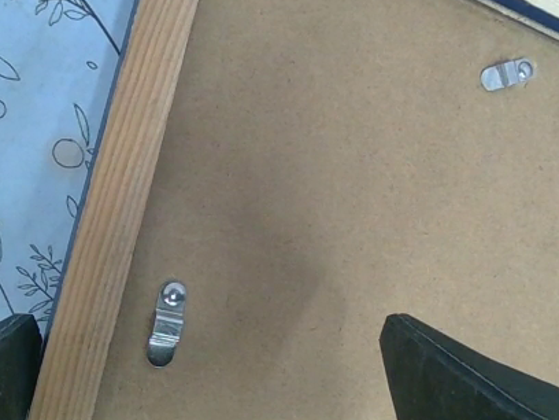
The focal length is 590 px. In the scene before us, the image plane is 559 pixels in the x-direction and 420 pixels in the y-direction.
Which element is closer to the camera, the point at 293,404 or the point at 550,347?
the point at 293,404

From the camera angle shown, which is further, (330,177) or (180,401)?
(330,177)

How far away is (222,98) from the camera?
168 mm

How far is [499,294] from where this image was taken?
0.659 feet

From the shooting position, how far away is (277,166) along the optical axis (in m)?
0.17

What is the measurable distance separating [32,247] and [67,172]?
0.074 ft

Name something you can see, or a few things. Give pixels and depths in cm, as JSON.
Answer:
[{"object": "metal clip", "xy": [166, 323], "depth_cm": 15.5}]

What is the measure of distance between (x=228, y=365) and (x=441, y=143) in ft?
0.32

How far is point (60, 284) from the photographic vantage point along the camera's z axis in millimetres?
140

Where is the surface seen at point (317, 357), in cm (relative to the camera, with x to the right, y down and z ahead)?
(1.1, 4.4, 17.4)

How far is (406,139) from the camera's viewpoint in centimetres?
19.0

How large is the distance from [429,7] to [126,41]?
99 mm

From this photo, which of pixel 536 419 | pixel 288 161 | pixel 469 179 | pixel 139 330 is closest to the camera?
pixel 536 419

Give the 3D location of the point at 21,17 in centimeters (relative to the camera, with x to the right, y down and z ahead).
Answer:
(-7.0, -5.2, 15.5)

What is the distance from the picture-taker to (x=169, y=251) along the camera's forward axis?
0.518ft

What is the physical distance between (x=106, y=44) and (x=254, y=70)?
0.139 feet

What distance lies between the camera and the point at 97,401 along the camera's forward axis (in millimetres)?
147

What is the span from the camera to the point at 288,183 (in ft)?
0.57
